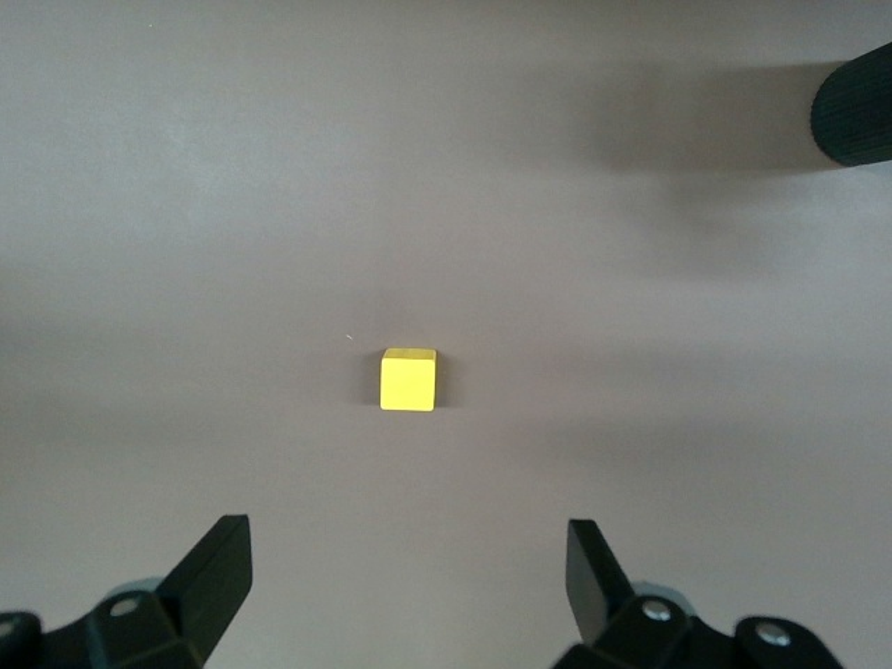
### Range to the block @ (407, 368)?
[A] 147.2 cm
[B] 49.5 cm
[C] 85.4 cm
B

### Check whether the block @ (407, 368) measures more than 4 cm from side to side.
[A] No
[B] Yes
B

